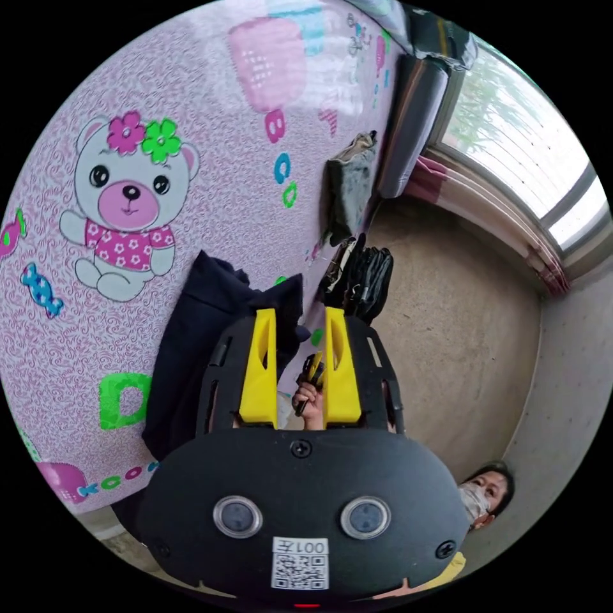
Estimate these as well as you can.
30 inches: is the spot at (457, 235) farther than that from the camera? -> Yes
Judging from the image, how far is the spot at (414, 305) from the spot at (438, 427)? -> Roughly 39.8 inches
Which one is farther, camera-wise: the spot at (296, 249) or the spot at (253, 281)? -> The spot at (296, 249)
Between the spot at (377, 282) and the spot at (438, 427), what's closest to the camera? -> The spot at (377, 282)
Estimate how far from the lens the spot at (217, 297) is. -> Roughly 7.0 inches
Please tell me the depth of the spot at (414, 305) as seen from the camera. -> Roughly 48.2 inches
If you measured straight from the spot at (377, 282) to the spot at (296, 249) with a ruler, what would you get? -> Roughly 19.4 inches
